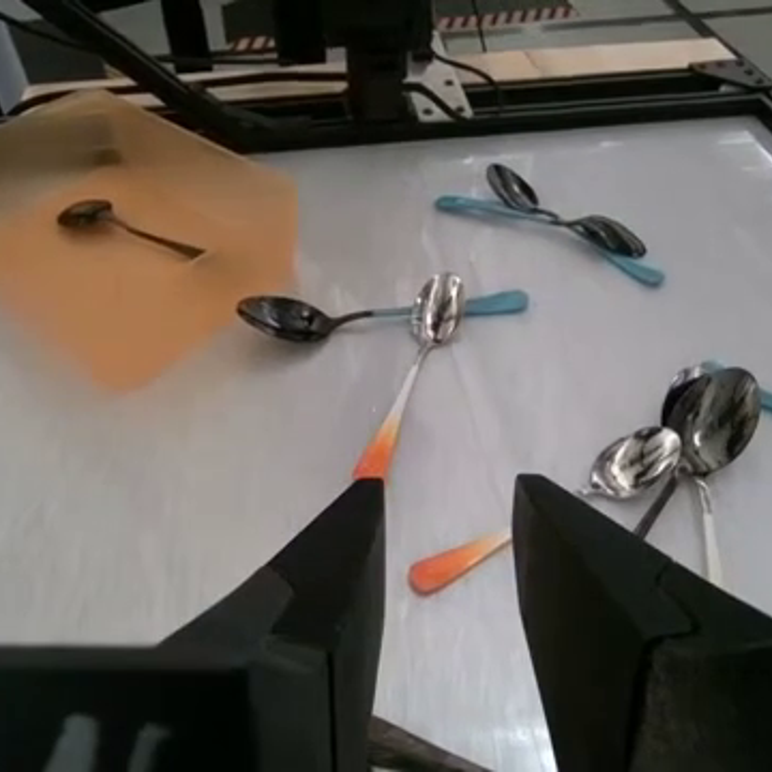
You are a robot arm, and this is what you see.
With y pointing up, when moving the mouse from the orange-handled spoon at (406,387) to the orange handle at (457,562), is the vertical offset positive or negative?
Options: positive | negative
negative
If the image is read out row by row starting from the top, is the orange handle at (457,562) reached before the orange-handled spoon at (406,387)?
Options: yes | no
no
